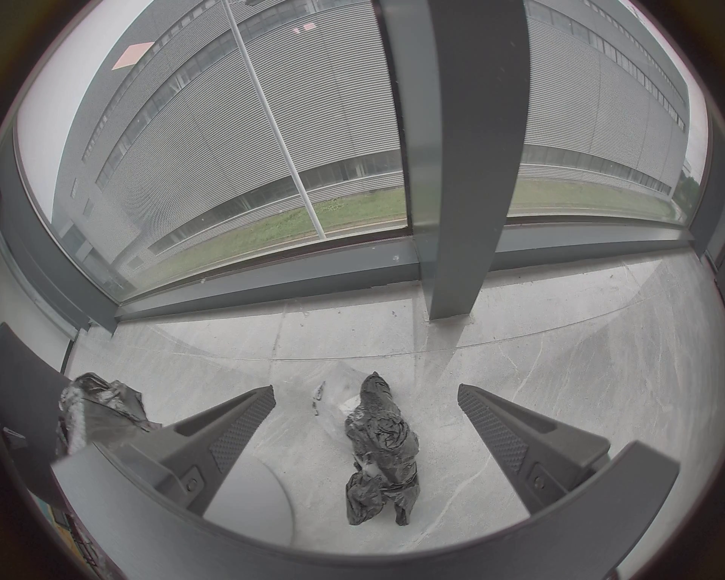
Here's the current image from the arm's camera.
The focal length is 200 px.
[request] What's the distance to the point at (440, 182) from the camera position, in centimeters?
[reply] ~12.8 cm.
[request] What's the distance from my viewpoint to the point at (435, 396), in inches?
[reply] ~8.9 in.
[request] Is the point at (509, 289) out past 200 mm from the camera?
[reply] Yes.
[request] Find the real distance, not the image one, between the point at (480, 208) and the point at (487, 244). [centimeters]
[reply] ~4.5 cm.
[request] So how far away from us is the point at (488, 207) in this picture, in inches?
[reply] ~5.4 in.
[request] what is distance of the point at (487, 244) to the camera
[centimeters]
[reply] ~16.8 cm.
